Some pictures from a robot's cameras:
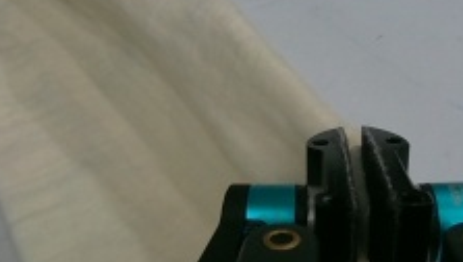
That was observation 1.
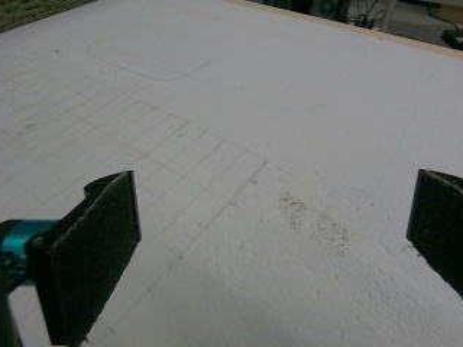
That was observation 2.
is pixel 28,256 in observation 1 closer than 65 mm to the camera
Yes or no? No.
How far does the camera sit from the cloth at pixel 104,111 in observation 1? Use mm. 192 mm.
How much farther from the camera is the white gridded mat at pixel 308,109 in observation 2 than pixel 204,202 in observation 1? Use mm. 119 mm.
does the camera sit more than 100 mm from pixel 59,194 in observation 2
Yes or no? Yes.
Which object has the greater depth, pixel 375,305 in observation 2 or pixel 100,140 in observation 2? Pixel 100,140 in observation 2.
